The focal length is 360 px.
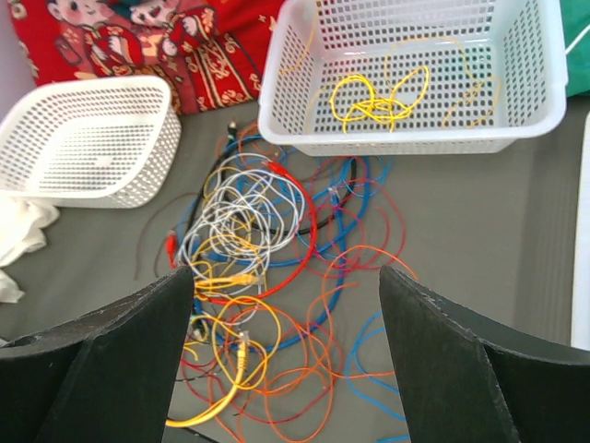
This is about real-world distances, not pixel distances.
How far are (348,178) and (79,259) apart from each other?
0.46m

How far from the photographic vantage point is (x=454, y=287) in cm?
42.8

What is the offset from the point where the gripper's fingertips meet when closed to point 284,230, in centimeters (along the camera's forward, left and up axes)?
(36.6, 1.1, 1.2)

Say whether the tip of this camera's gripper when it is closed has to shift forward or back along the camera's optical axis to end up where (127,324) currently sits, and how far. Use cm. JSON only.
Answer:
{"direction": "back", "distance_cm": 6.1}

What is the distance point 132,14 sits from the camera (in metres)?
0.58

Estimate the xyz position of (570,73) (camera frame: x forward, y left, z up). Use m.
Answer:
(0.440, -0.340, 0.186)

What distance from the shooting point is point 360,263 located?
1.544ft

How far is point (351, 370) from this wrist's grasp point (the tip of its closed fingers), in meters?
0.32

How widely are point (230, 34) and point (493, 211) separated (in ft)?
1.52

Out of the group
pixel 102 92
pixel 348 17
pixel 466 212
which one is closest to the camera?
pixel 466 212

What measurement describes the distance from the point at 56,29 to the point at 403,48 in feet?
1.98

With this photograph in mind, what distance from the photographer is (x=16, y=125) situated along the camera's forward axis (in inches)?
26.72

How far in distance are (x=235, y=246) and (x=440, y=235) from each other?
0.28m

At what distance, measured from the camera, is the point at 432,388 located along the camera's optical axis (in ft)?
0.31

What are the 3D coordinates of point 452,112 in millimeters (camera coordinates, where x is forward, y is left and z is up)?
(512, -225, 160)

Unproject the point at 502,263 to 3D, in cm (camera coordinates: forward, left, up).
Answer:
(42.6, -24.7, -4.6)

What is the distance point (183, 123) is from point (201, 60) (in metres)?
0.12

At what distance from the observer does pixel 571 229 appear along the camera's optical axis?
422mm

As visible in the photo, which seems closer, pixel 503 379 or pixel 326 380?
pixel 503 379

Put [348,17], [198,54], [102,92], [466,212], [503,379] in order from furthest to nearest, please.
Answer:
[102,92]
[198,54]
[348,17]
[466,212]
[503,379]

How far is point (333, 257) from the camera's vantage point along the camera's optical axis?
48.3 centimetres

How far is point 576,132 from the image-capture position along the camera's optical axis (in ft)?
1.54

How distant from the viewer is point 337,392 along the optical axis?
411mm

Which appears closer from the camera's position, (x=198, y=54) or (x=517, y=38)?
(x=517, y=38)

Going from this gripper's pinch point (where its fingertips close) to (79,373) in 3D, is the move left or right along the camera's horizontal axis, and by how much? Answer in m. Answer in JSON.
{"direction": "left", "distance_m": 0.037}

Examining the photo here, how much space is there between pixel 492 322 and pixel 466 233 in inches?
15.66
